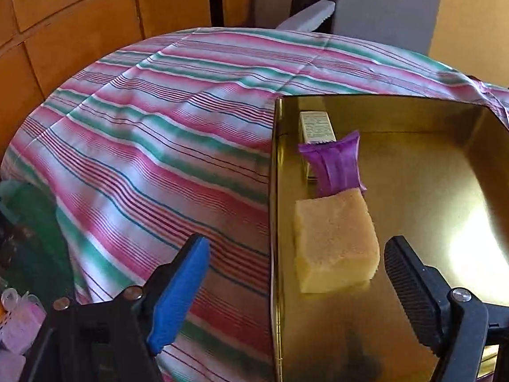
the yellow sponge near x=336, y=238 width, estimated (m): 0.05
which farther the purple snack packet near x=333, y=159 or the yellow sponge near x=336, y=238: purple snack packet
